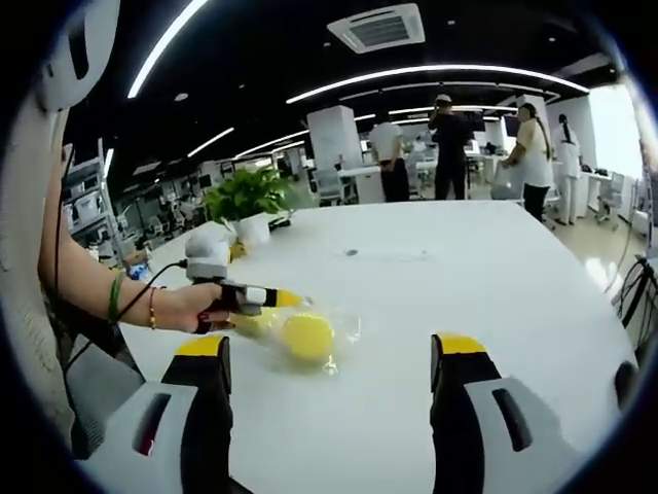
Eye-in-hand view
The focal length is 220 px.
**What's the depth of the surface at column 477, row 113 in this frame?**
2.191 m

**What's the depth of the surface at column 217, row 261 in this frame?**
0.287 m

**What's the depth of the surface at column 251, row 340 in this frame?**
0.364 m

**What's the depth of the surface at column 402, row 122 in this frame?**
5.287 m

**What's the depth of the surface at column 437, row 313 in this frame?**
0.336 m

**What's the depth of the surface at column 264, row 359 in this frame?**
0.315 m

